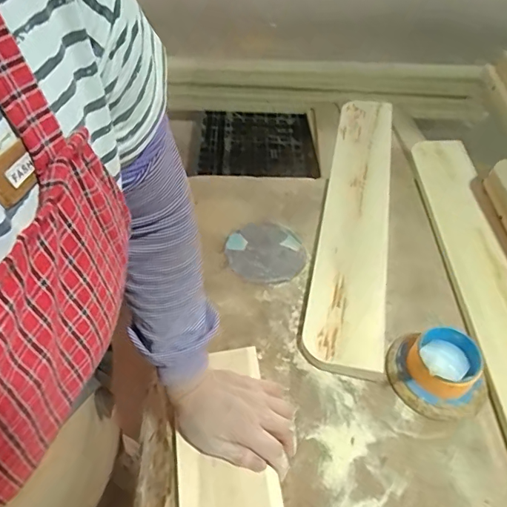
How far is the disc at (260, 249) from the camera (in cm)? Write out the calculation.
Edge pixels: (224, 253), (306, 253)
Real size: about 11.9 cm
Size in pixels = 306 - 224 = 82 px
Focal length: about 460 px
Depth = focal length * real size / size in pixels = 460 * 11.9 / 82 = 66.8 cm
